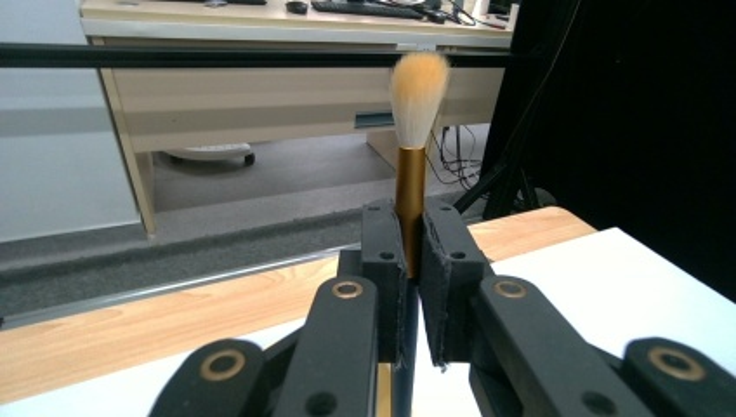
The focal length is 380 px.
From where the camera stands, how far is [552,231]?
587 mm

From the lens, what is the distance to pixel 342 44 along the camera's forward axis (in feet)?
3.968

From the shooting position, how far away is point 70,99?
1019mm

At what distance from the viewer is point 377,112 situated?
4.871 feet

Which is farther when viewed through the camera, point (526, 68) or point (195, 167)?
point (195, 167)

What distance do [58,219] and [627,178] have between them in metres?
1.853

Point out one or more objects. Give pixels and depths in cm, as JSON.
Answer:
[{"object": "brush", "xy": [414, 164], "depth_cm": 9.6}]

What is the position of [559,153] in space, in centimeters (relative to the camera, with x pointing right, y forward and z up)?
(76.1, 149.1, 21.9)

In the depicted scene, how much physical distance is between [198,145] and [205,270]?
1.371 ft

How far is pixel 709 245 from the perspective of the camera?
3.501 feet

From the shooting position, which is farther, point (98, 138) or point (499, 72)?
point (499, 72)

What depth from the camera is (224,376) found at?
0.175 feet

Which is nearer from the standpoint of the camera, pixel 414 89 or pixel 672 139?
pixel 414 89

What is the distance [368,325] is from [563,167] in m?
1.626

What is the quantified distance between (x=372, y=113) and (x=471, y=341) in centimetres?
146.1

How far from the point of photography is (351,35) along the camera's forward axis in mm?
1194

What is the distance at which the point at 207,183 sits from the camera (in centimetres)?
165.3

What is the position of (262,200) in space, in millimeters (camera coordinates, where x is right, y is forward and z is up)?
(-444, 1590, 34)
